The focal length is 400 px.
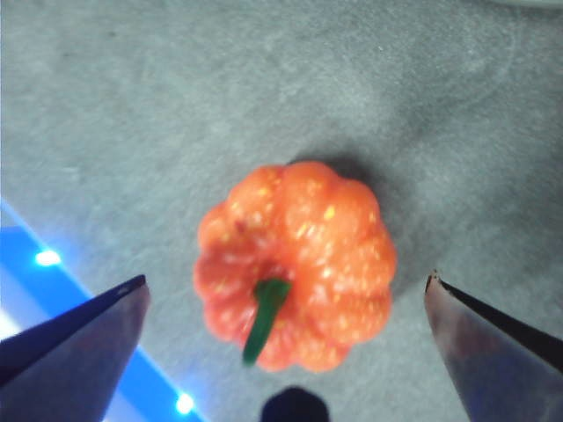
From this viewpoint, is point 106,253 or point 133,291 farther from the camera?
point 106,253

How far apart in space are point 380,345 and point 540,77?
0.141m

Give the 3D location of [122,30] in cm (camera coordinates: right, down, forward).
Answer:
(-8.1, -8.8, 19.6)

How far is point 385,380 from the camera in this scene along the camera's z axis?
0.195m

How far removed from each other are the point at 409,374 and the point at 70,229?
0.188 meters

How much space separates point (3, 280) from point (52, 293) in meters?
0.030

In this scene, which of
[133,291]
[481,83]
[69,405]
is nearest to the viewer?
[69,405]

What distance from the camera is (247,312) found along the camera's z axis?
14.7 centimetres

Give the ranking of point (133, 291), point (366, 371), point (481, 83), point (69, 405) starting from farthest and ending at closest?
point (366, 371) > point (481, 83) > point (133, 291) > point (69, 405)

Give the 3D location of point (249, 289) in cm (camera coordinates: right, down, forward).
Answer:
(-1.4, 3.0, 14.7)

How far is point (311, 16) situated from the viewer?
0.183 metres

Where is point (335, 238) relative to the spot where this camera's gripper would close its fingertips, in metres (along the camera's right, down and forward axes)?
(0.017, -0.016, 0.005)

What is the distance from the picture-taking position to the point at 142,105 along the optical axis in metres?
0.198

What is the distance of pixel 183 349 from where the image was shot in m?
0.209

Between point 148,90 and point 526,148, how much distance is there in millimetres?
178

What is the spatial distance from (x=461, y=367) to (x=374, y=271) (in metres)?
0.042

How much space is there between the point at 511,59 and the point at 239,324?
160 mm

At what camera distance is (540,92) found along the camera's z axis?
6.80 inches

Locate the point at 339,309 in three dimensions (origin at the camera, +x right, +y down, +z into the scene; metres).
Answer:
(0.018, 0.035, 0.140)

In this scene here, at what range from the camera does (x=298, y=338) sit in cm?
14.5

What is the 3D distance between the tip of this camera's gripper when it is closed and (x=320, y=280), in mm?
13

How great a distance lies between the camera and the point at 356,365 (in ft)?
0.645

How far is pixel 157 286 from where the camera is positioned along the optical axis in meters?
0.207

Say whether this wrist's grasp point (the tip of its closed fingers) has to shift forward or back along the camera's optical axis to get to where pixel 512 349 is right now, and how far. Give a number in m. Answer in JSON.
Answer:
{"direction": "back", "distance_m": 0.046}

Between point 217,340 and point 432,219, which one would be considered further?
point 217,340

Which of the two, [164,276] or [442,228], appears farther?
[164,276]

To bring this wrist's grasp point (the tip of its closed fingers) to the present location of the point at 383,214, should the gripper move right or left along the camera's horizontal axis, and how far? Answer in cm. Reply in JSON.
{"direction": "right", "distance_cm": 4.5}
